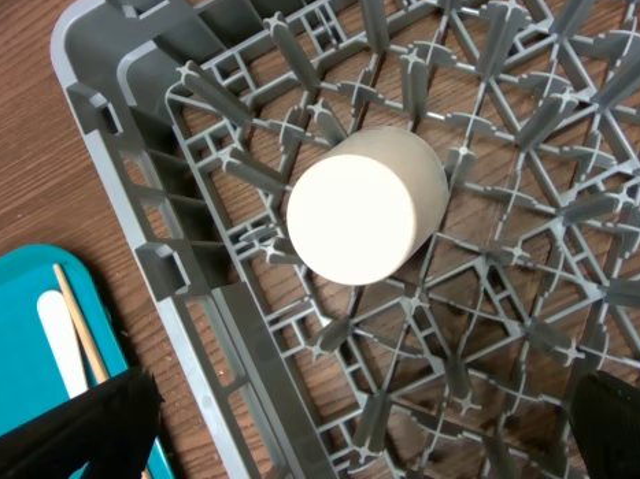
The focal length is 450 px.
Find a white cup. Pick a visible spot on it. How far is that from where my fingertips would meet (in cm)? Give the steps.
Where the fingertips would meet: pixel (363, 393), depth ≈ 9.5 cm
White cup: pixel (370, 196), depth ≈ 18.4 cm
Ahead = object depth − fingertip depth = 18.4 − 9.5 = 8.9 cm
Right of the fingertips ≈ 0.3 cm
Down from the fingertips ≈ -4.9 cm
Total distance = √(ahead² + right² + down²) = √(8.9² + 0.3² + (-4.9)²) = 10.2 cm
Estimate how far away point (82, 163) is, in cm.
33.9
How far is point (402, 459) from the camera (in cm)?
29.0
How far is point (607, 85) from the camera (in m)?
0.26
